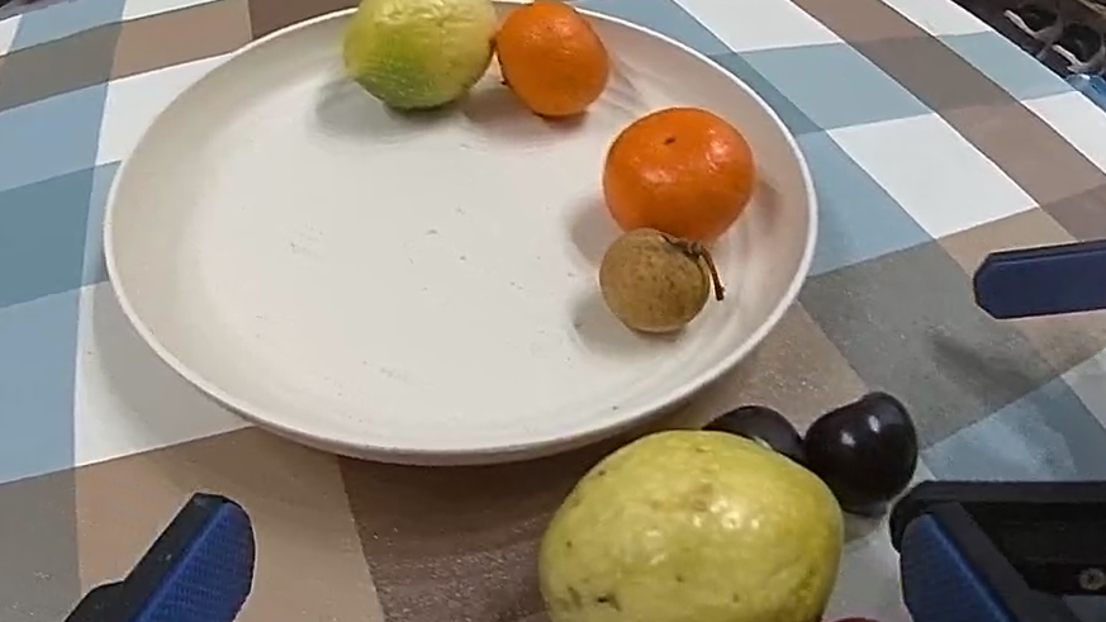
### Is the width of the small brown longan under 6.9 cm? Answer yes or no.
Yes

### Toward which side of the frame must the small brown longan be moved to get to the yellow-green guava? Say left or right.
Left

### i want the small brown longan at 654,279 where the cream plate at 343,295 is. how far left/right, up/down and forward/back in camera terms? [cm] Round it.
Left: 9 cm, down: 0 cm, forward: 2 cm

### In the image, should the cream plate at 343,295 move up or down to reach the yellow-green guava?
Up

